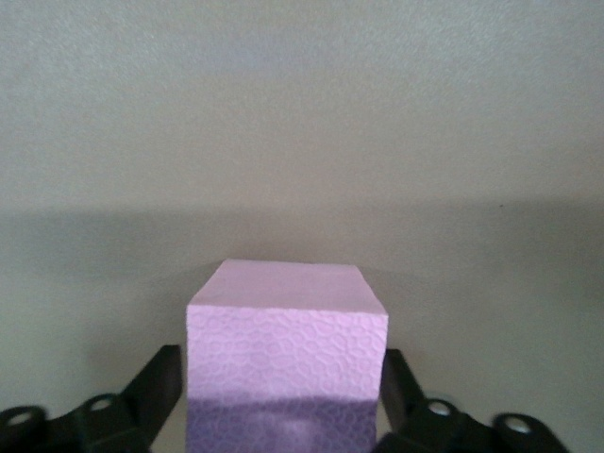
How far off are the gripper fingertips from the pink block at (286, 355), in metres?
Roughly 0.057 metres.

